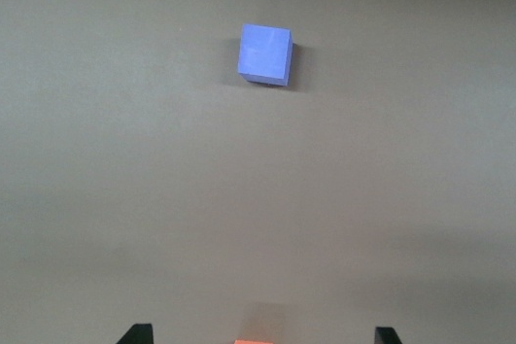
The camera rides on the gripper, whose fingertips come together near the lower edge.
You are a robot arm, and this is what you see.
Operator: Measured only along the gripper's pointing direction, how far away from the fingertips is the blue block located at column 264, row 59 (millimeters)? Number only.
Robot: 332
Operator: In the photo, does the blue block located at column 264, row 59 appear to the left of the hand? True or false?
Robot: True
